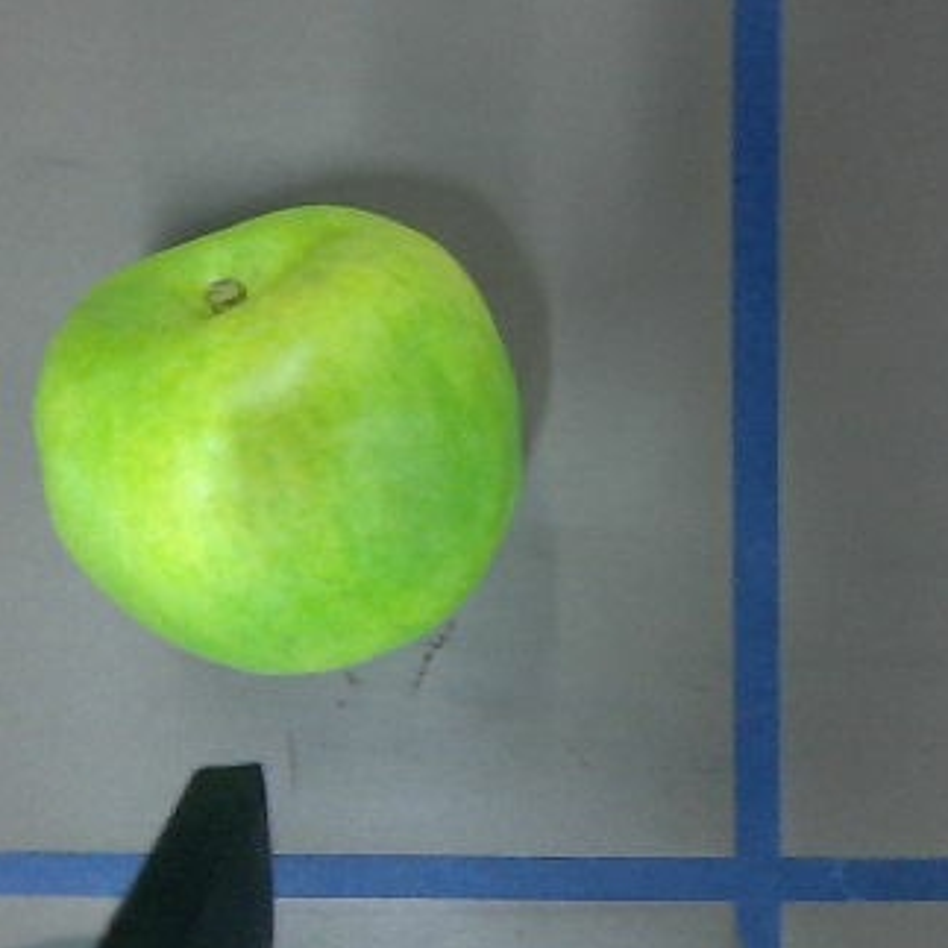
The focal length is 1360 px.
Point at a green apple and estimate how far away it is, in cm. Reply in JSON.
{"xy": [277, 412], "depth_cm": 21.8}
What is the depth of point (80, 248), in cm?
28.1
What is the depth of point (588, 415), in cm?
28.7
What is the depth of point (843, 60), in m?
0.280
